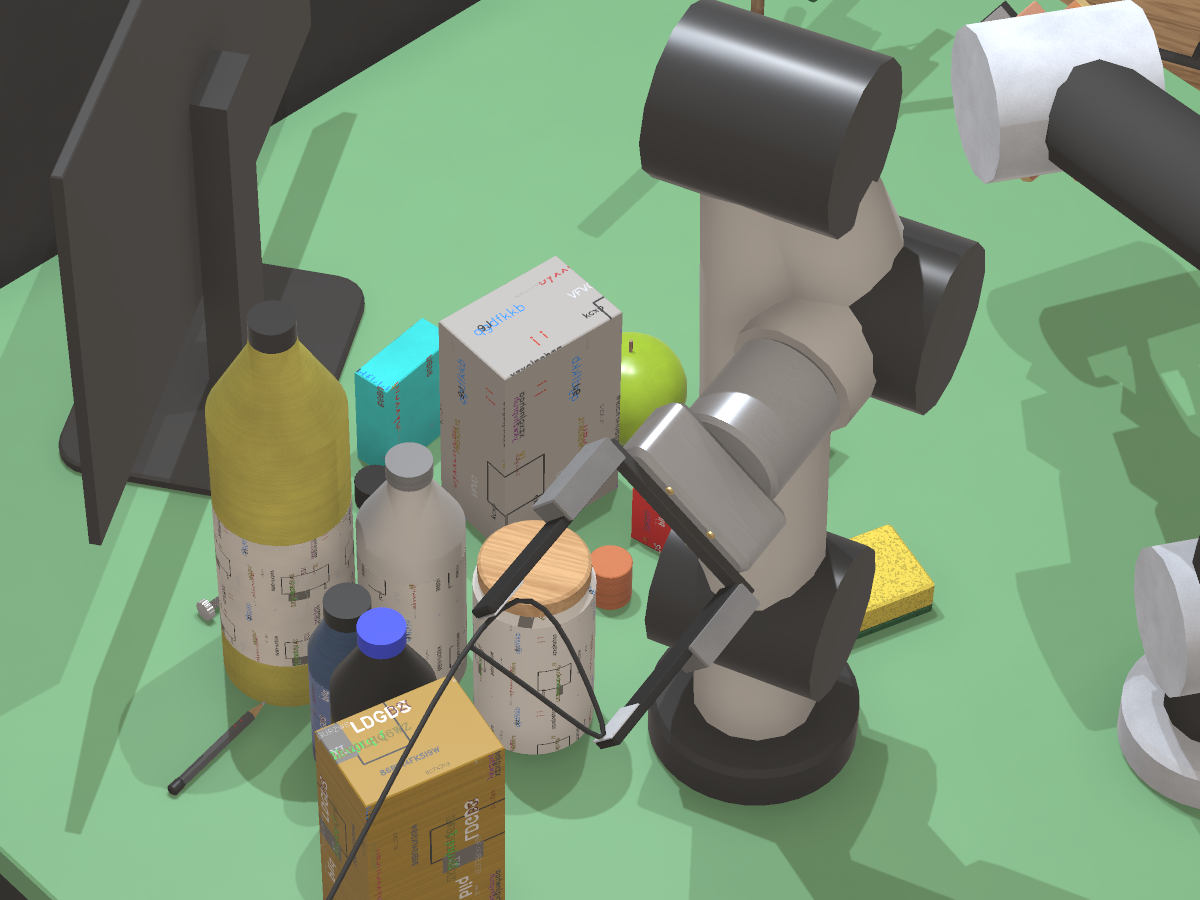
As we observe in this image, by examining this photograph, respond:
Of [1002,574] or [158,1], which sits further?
[1002,574]

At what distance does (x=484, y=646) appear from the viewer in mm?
2653

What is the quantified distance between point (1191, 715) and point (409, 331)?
0.59 meters

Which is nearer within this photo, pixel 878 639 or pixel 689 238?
pixel 878 639

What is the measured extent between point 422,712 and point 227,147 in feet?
1.44

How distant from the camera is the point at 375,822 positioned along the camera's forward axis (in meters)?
2.48

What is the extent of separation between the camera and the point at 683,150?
89.92 inches

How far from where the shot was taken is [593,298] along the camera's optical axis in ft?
9.05

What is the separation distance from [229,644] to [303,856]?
0.16m

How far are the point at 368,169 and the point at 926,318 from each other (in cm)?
83.2

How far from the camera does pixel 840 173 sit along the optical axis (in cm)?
226.4

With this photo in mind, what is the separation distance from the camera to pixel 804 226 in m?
2.30

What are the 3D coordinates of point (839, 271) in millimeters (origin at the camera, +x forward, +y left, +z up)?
(2342, -132, 99)

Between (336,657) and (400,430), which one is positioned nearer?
(336,657)

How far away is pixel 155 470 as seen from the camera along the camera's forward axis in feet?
9.40

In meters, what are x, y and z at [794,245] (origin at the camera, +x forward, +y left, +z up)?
(2.328, -0.107, 0.112)

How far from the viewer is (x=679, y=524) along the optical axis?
7.608 ft
